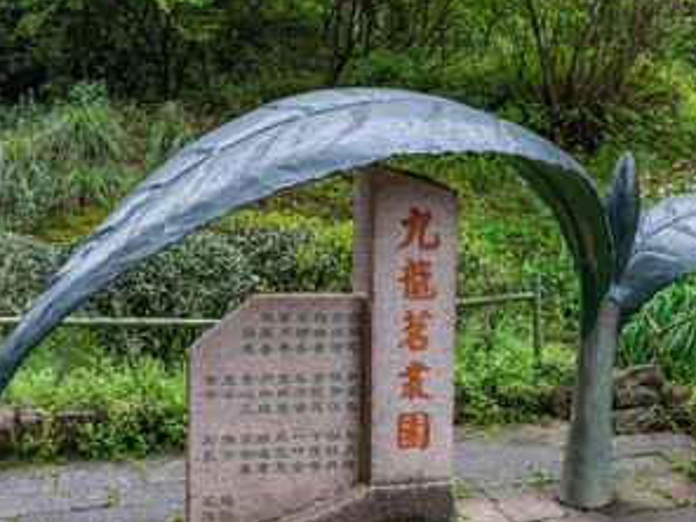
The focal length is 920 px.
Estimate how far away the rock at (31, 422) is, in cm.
550.4
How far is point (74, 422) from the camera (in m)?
5.566
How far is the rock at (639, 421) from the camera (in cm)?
618.0
